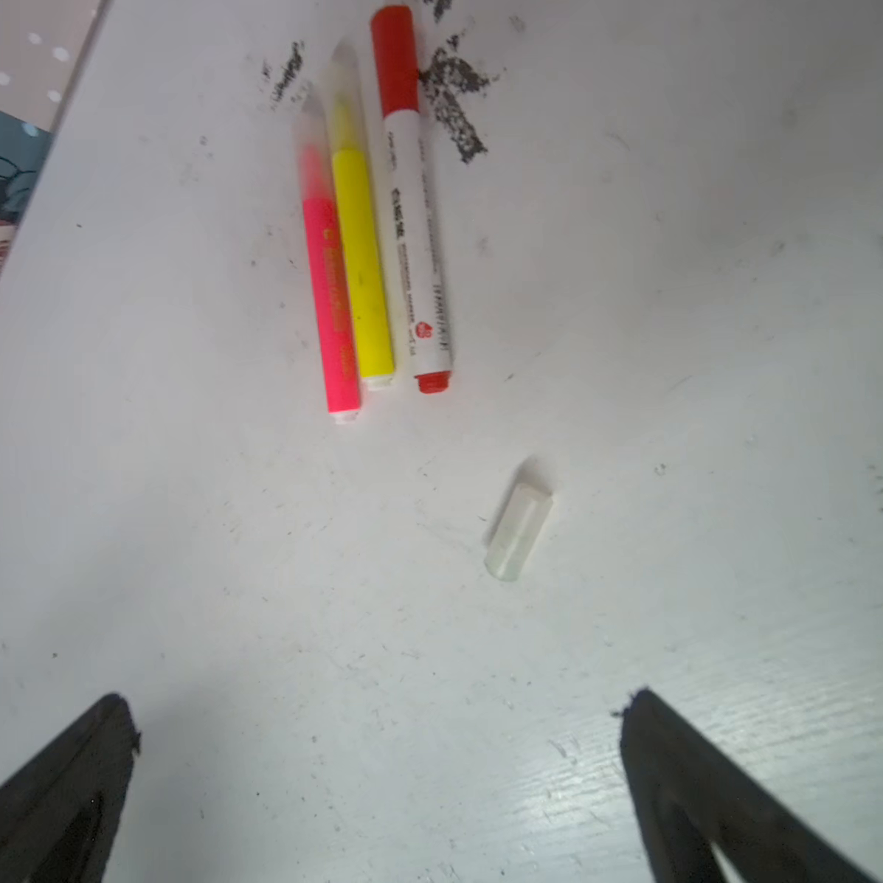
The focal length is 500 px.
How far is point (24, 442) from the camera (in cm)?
41.9
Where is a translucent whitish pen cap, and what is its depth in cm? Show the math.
Pixel: (309, 128)
Edge pixels: (306, 98), (318, 197)
Size in pixels = √((318 − 306)² + (197 − 98)²) = 100 px
Real size ≈ 4.9 cm
Distance from the camera = focal length × real size / size in pixels = 500 × 4.9 / 100 = 24.5 cm
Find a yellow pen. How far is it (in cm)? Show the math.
Pixel: (344, 79)
Edge pixels: (336, 49), (378, 387)
Size in pixels = √((378 − 336)² + (387 − 49)²) = 341 px
Real size ≈ 14.7 cm
Distance from the camera = focal length × real size / size in pixels = 500 × 14.7 / 341 = 21.6 cm
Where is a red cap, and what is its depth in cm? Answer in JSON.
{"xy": [392, 26], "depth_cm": 20.0}
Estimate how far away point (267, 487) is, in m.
0.28
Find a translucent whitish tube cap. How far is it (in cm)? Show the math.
Pixel: (530, 503)
Edge pixels: (496, 577), (536, 488)
Size in pixels = √((536 − 496)² + (577 − 488)²) = 98 px
Real size ≈ 3.7 cm
Distance from the camera = focal length × real size / size in pixels = 500 × 3.7 / 98 = 18.9 cm
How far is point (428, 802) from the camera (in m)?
0.25
